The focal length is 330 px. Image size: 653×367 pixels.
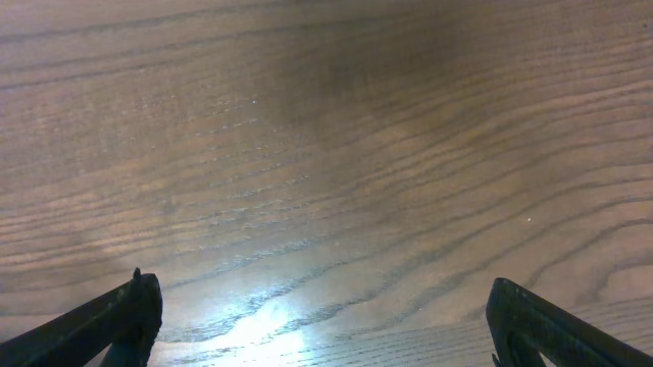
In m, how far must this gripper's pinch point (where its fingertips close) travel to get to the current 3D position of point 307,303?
0.121

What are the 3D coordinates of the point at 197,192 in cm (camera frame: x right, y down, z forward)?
(-8.0, 0.6, 21.1)

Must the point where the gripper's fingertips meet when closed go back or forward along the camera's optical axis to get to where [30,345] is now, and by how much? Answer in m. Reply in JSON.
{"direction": "back", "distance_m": 0.037}

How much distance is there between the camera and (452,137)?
0.655 feet

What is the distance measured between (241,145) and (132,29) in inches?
4.08

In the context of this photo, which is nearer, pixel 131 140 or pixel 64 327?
pixel 64 327

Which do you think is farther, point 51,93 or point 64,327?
point 51,93

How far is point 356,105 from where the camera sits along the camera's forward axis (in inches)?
7.99

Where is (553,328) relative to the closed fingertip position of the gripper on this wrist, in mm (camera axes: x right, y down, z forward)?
(49, -4, -25)

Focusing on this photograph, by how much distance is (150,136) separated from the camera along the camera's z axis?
0.695 feet

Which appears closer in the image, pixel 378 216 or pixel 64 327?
pixel 64 327

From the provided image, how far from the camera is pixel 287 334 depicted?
0.209 metres

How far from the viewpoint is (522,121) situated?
0.197 metres

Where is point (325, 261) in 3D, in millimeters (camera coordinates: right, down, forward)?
(2, 49, 206)

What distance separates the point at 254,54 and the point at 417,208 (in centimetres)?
13.9

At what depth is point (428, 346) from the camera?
20.4 centimetres

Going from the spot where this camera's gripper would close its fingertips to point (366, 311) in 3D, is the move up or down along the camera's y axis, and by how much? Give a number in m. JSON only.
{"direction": "down", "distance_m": 0.046}

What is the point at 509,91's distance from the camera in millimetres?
197

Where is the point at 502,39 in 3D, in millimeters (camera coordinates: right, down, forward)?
(107, -85, 196)

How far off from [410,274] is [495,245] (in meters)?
0.054

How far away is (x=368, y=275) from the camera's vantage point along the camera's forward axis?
0.205 m

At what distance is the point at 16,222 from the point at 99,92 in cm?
10.4

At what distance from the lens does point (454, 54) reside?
0.198 m

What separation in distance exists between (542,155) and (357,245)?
12.3 centimetres

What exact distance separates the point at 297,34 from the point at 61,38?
0.508 feet
